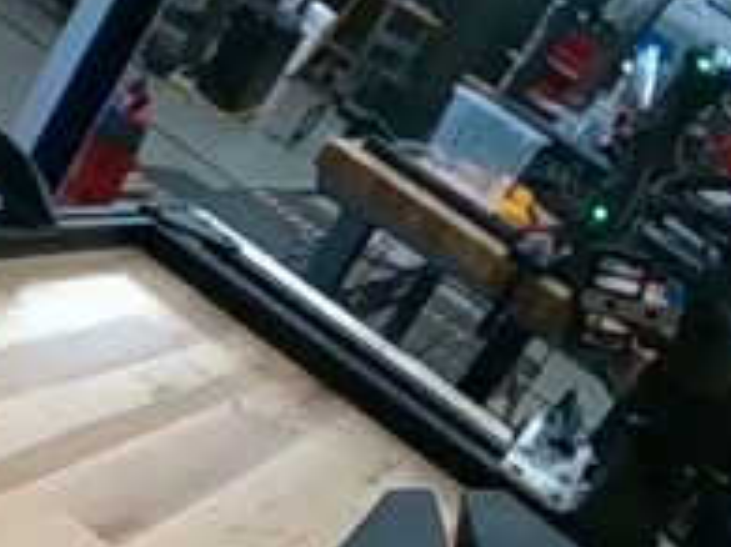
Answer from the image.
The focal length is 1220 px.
[request] Can you tell me whether the surface at x=151, y=455 or the surface at x=410, y=39 is closer to the camera?
A: the surface at x=151, y=455 B: the surface at x=410, y=39
[reply] A: the surface at x=151, y=455
[request] What's the range from the camera to the surface at x=155, y=309?
A: 358 millimetres B: 731 millimetres
[reply] B: 731 millimetres
[request] Compared with the surface at x=665, y=522, is the surface at x=5, y=443 closer to the camera?
A: No B: Yes
[reply] B: Yes
[request] What is the distance between the camera and the surface at x=13, y=151?
A: 1168 millimetres B: 404 millimetres C: 687 millimetres
[reply] C: 687 millimetres
[request] In this picture, how far from the camera is the surface at x=200, y=436?
A: 337 millimetres B: 607 millimetres
[reply] B: 607 millimetres
[request] What is the distance between the surface at x=665, y=522 and the surface at x=13, y=151, measured point to point?
A: 205 millimetres B: 446 millimetres
[reply] B: 446 millimetres
[request] Between the surface at x=155, y=309 and the surface at x=410, y=39, how far is it?
A: 4409 millimetres B: 7698 millimetres C: 23470 millimetres D: 13441 millimetres
[reply] A: 4409 millimetres
